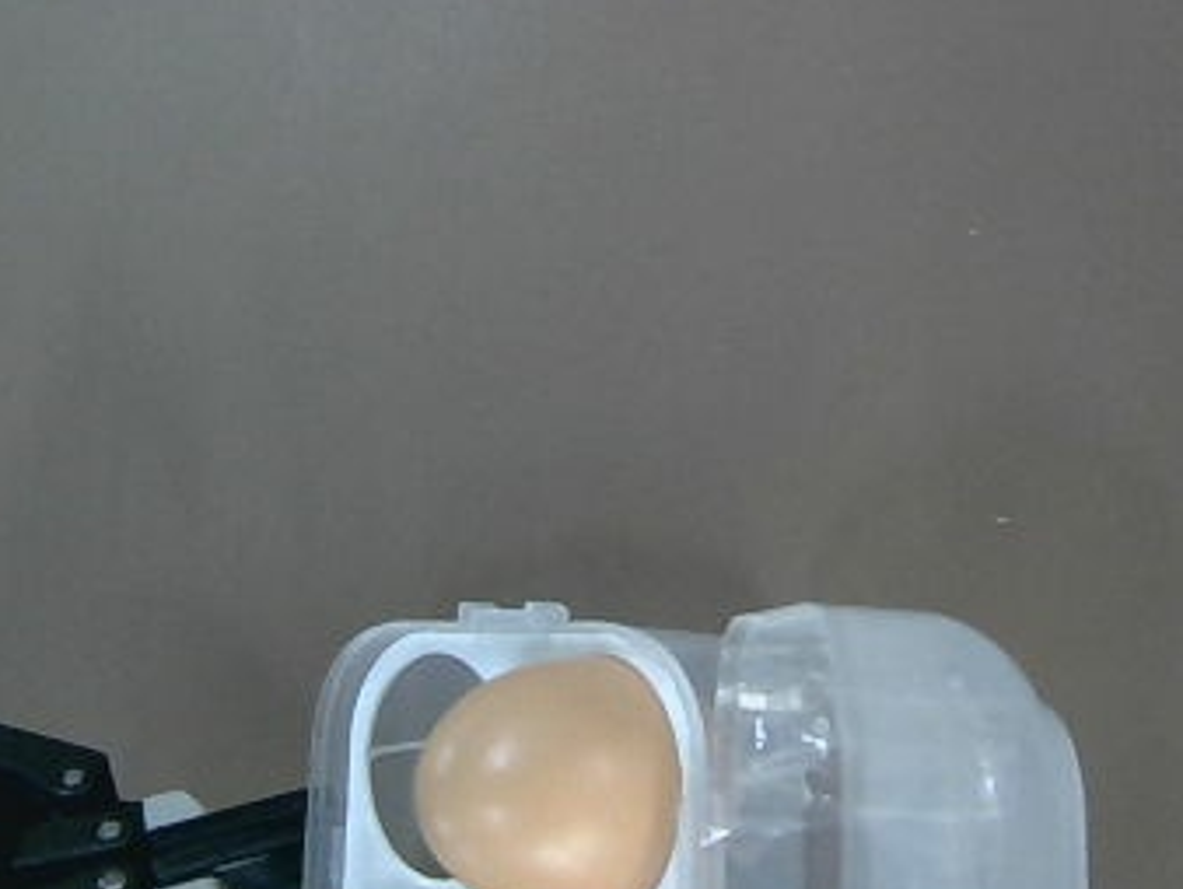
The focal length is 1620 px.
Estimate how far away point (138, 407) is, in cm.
46.1
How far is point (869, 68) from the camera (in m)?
0.307
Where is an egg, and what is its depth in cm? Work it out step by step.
Location: (551, 771)
Edge pixels: (418, 785), (680, 785)
Size in the image = 680 − 418 = 262 px
Physical size ≈ 4.3 cm
Depth = focal length × physical size / size in the image = 1620 × 4.3 / 262 = 26.6 cm
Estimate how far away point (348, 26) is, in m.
0.422
